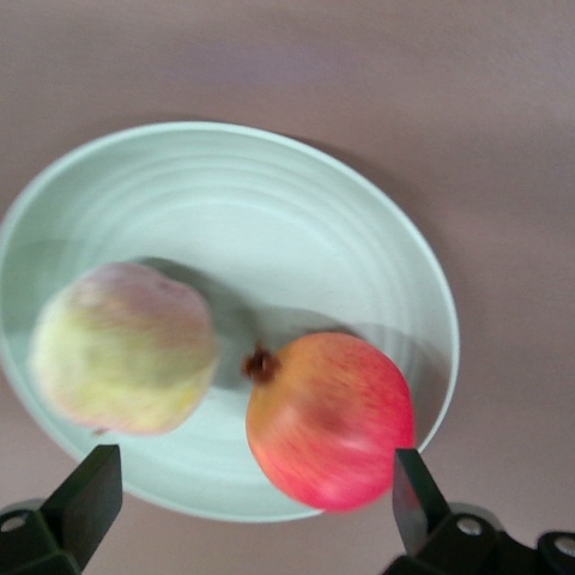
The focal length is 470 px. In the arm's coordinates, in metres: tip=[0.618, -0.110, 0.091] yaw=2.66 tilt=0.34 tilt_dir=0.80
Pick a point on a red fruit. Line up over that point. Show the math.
Red fruit: at (330, 416)
Going straight down, the gripper lands at: (275, 386)
Error right in the picture ≈ 0.024 m
Error up in the picture ≈ -0.003 m
Picture right, in the arm's axes = (cos(yaw), sin(yaw)) = (cos(2.66), sin(2.66)) = (-0.886, 0.463)
Picture up, in the arm's axes = (-sin(yaw), cos(yaw)) = (-0.463, -0.886)
Move = error right * picture right + error up * picture up = 0.024 * (-0.886, 0.463) + (-0.003) * (-0.463, -0.886) = (-0.020, 0.014) m
Goal = tip + move = (0.618, -0.110) + (-0.020, 0.014) = (0.598, -0.096) m
Distance to move = sqrt((-0.020)^2 + 0.014^2) = 0.024 m
Lined up before moving (within 0.02 m)? 0.024 >= 0.02, so no
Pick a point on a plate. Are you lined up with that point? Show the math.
Plate: at (295, 248)
Going straight down, the gripper lands at: (275, 386)
Error right in the picture ≈ 0.005 m
Error up in the picture ≈ 0.048 m
Picture right, in the arm's axes = (cos(yaw), sin(yaw)) = (cos(2.66), sin(2.66)) = (-0.886, 0.463)
Picture up, in the arm's axes = (-sin(yaw), cos(yaw)) = (-0.463, -0.886)
Move = error right * picture right + error up * picture up = 0.005 * (-0.886, 0.463) + 0.048 * (-0.463, -0.886) = (-0.027, -0.040) m
Goal = tip + move = (0.618, -0.110) + (-0.027, -0.040) = (0.591, -0.150) m
Distance to move = sqrt((-0.027)^2 + (-0.040)^2) = 0.048 m
Lined up (within 0.02 m)? 0.048 >= 0.02, so no
